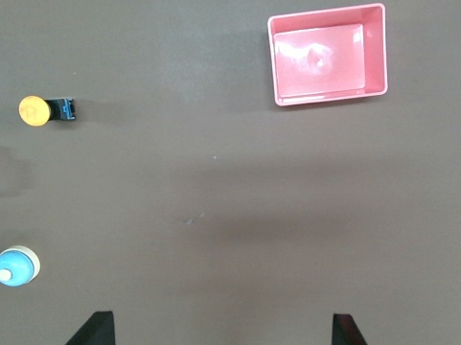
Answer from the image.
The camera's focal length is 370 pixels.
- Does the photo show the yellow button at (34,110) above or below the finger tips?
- above
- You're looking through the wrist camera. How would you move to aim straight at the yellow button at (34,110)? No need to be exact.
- left 27 centimeters / up 12 centimeters
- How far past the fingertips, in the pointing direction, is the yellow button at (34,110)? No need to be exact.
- 33 centimeters
